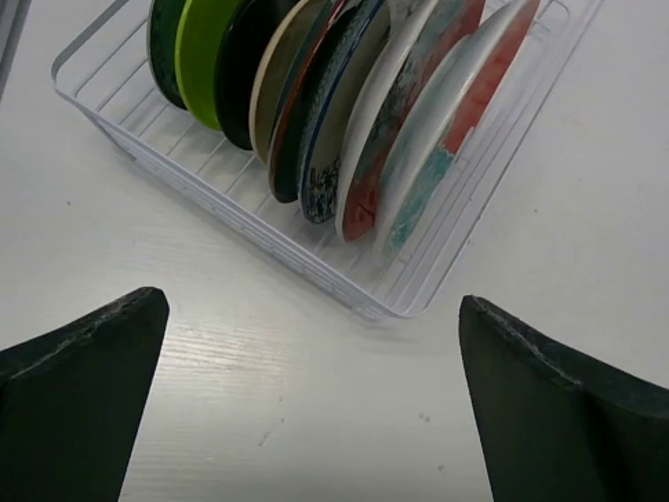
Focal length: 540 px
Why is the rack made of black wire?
It isn't black; it's white.
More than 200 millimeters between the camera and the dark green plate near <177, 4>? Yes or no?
Yes
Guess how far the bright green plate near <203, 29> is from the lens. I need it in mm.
Around 372 millimeters
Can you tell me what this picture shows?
Several colourful plates stand on edge in a rack on a pale, slightly marked surface, with two dark gripper fingers reaching in from the lower corners.
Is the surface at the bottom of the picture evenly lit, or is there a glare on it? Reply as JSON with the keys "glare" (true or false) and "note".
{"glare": true, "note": "A soft bright sheen shows on the pale surface between the gripper fingers."}
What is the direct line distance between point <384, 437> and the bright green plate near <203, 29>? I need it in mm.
Around 337 millimeters
